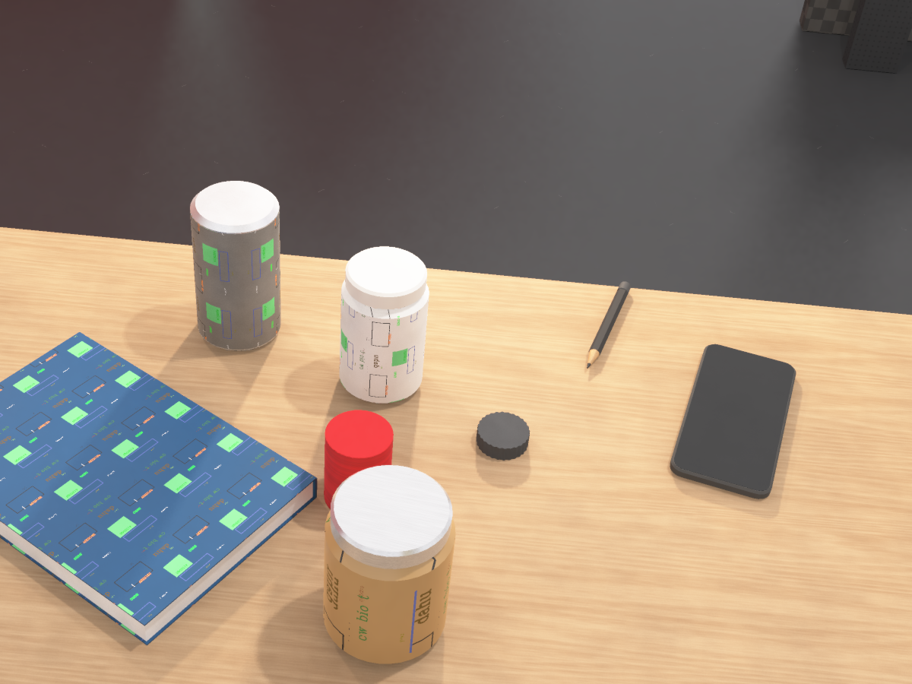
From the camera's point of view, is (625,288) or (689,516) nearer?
(689,516)

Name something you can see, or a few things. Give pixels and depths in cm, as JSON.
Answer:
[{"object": "can", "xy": [236, 264], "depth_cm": 97.8}, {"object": "jar", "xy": [383, 324], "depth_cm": 94.6}]

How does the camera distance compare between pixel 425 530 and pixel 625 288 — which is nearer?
pixel 425 530

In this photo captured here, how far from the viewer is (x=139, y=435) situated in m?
0.932

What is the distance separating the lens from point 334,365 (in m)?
1.034

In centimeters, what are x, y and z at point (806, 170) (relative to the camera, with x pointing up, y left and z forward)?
(38.5, -78.8, 295.0)

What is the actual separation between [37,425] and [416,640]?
12.69 inches

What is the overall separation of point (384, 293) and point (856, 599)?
38.7 centimetres

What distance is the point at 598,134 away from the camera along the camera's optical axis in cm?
300.0

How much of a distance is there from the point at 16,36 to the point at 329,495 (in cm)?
256.4

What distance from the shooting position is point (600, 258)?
8.654 feet

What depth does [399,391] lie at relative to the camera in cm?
99.4

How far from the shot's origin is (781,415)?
1.018 meters

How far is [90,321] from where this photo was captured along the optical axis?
1.051m

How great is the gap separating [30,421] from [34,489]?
67 millimetres

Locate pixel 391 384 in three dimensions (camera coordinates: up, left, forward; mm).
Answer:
(-32, 49, 986)

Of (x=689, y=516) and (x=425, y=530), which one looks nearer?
(x=425, y=530)

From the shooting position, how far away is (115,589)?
2.716 ft
